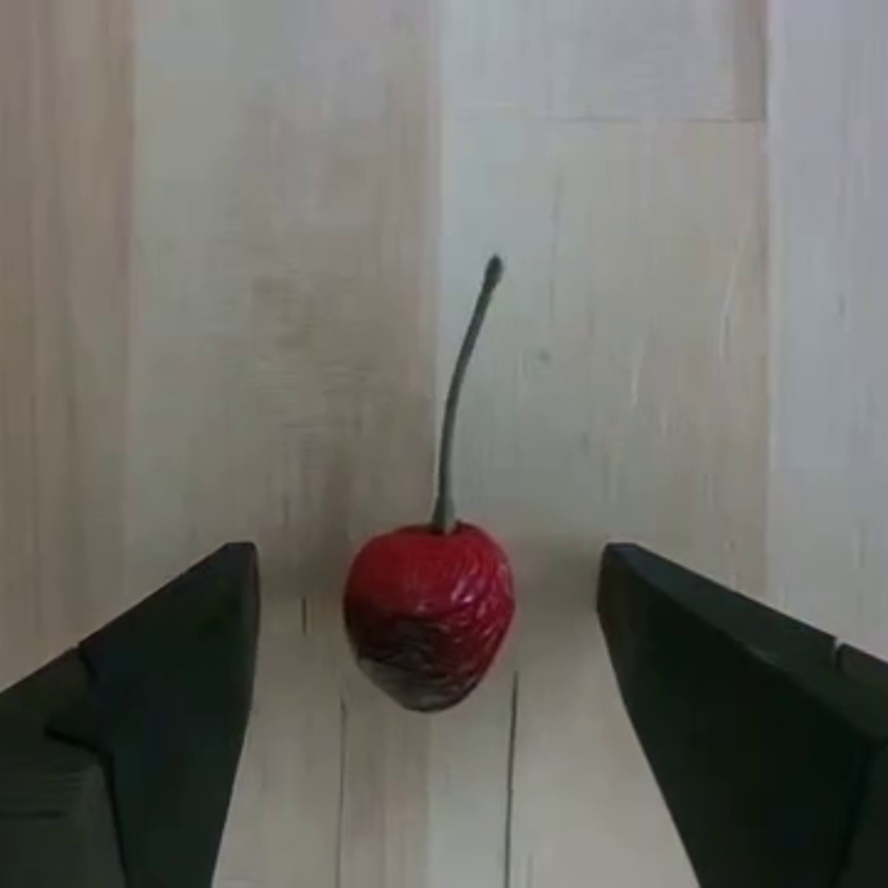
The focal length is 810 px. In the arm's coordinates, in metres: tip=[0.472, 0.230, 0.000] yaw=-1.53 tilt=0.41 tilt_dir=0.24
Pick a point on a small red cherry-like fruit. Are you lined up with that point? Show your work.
Small red cherry-like fruit: pixel (425, 603)
Where the gripper would land: (450, 576)
Error right in the image ≈ -0.003 m
Error up in the image ≈ -0.001 m
Image right, in the arm's axes = (cos(yaw), sin(yaw)) = (cos(-1.53), sin(-1.53)) = (0.041, -0.999)
Image up, in the arm's axes = (-sin(yaw), cos(yaw)) = (0.999, 0.041)
Move = error right × image right + error up × image up = -0.003 × (0.041, -0.999) + (-0.001) × (0.999, 0.041) = (-0.001, 0.003) m
Goal = tip + move = (0.472, 0.230) + (-0.001, 0.003) = (0.471, 0.233) m
Distance to move = √((-0.001)² + 0.003²) = 0.003 m
Lined up (within 0.02 m)? 0.003 < 0.02, so yes
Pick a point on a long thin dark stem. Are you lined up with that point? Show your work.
Long thin dark stem: pixel (442, 521)
Where the gripper would land: (450, 576)
Error right in the image ≈ -0.001 m
Error up in the image ≈ 0.008 m
Image right, in the arm's axes = (cos(yaw), sin(yaw)) = (cos(-1.53), sin(-1.53)) = (0.041, -0.999)
Image up, in the arm's axes = (-sin(yaw), cos(yaw)) = (0.999, 0.041)
Move = error right × image right + error up × image up = -0.001 × (0.041, -0.999) + 0.008 × (0.999, 0.041) = (0.008, 0.001) m
Goal = tip + move = (0.472, 0.230) + (0.008, 0.001) = (0.480, 0.231) m
Distance to move = √(0.008² + 0.001²) = 0.008 m
Lined up (within 0.02 m)? 0.008 < 0.02, so yes
